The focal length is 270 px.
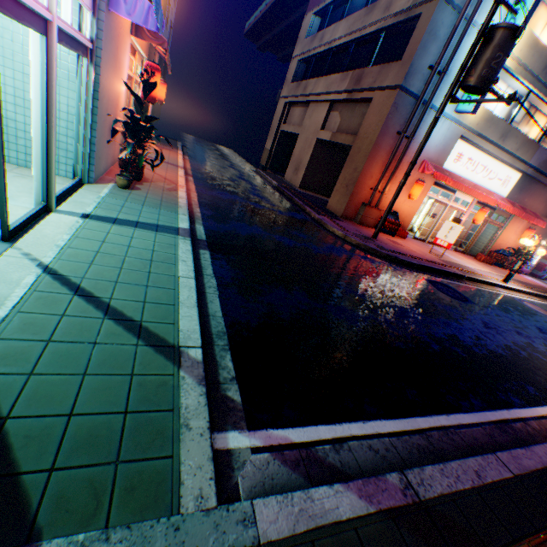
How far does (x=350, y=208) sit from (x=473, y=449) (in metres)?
11.7

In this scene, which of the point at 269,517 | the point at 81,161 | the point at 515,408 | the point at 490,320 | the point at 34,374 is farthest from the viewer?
the point at 490,320

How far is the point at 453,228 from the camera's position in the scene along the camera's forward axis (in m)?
12.8

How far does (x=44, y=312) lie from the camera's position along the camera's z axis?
2.53 m

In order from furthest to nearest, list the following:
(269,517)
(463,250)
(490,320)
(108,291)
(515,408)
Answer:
(463,250) → (490,320) → (515,408) → (108,291) → (269,517)

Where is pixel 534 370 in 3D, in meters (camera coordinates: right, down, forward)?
(5.47, 2.03, 5.73)

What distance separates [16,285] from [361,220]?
13.1 meters

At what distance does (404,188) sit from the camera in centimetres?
1380

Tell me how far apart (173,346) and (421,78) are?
14248 mm

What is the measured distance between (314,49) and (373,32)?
7.25 m

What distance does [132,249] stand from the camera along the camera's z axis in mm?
4047

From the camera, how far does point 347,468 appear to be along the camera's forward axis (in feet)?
7.89

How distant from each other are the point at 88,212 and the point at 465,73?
11859mm

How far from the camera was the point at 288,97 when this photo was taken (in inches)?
890

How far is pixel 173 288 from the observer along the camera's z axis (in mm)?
3549

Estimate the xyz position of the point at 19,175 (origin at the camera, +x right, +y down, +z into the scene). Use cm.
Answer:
(-466, -179, 502)

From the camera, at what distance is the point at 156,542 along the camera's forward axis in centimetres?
146

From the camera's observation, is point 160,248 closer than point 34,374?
No

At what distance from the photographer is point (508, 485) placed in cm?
259

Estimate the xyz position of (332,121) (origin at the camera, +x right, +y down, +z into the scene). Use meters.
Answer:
(3.58, -9.28, 16.73)

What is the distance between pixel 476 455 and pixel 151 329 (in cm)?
355

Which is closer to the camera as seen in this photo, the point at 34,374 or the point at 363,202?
the point at 34,374

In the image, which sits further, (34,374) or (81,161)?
(81,161)
